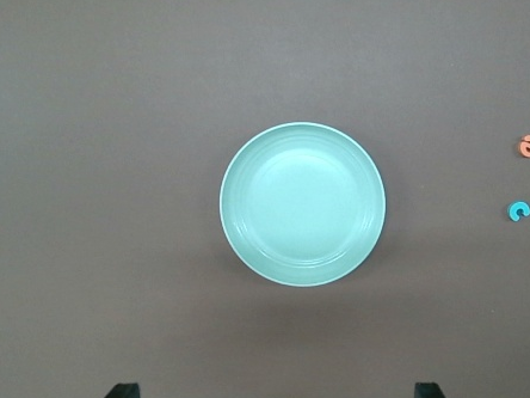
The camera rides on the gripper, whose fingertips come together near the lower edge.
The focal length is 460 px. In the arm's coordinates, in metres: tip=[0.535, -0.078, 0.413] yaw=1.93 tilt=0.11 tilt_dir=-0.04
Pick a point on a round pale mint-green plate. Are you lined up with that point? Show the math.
Round pale mint-green plate: pixel (302, 203)
Where the gripper would land: (314, 204)
Offset right in the picture ~ -0.015 m
Offset up in the picture ~ 0.001 m
Picture right, in the arm's axes = (cos(yaw), sin(yaw)) = (cos(1.93), sin(1.93)) = (-0.352, 0.936)
Picture up, in the arm's axes = (-sin(yaw), cos(yaw)) = (-0.936, -0.352)
Move = offset right * picture right + offset up * picture up = -0.015 * (-0.352, 0.936) + 0.001 * (-0.936, -0.352) = (0.004, -0.014) m
Goal = tip + move = (0.535, -0.078) + (0.004, -0.014) = (0.539, -0.092) m
Length of the move = sqrt(0.004**2 + (-0.014)**2) = 0.015 m
Lined up (within 0.02 m)? 0.015 < 0.02, so yes
